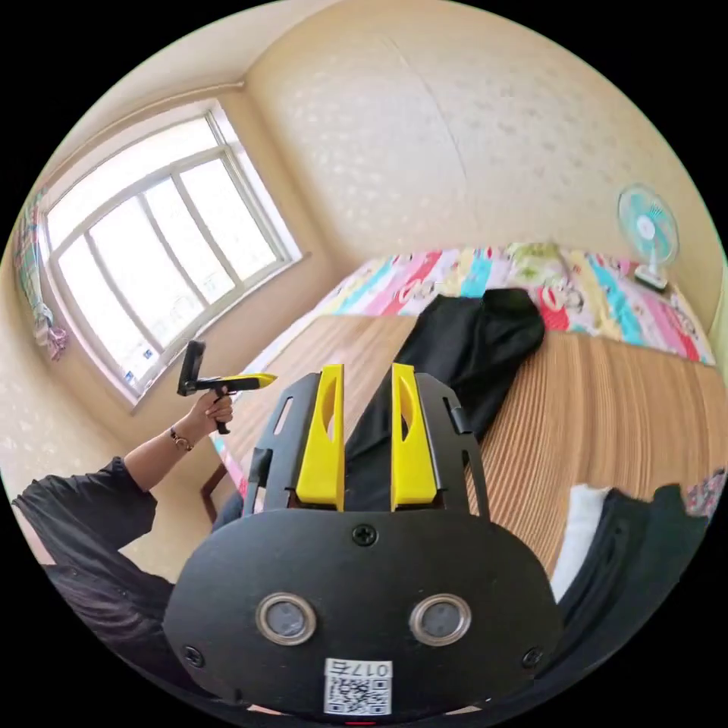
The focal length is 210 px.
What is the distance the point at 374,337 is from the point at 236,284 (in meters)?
1.319

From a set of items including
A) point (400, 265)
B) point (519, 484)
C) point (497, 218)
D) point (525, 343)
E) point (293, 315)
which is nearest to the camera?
point (519, 484)

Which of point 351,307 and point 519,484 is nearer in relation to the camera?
point 519,484

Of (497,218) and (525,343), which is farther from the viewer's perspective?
(497,218)

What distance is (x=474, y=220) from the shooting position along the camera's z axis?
0.892 meters

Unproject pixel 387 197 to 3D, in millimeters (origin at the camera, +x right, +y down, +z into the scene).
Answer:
(146, -1087, 1064)

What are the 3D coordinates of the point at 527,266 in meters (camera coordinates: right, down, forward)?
(0.680, -0.435, 0.663)

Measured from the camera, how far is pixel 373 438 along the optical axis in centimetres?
46.3

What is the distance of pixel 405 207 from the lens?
1056mm

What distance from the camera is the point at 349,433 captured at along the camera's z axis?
51.0 centimetres

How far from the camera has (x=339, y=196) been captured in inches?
47.92

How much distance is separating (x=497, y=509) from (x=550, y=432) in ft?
0.603

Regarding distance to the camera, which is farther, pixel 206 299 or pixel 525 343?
pixel 206 299

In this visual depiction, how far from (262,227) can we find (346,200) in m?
0.732

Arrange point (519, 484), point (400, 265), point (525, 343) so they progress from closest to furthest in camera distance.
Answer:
point (519, 484)
point (525, 343)
point (400, 265)

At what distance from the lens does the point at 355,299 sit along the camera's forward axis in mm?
1084

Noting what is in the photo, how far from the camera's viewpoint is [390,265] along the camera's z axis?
1.269 metres

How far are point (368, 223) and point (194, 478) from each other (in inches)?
95.58

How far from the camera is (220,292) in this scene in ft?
4.381

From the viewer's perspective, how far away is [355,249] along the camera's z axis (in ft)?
4.986

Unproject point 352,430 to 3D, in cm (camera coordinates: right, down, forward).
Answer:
(-2.9, 14.6, 51.6)

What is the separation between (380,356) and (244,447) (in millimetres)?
552

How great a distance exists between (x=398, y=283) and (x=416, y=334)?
1.674 feet
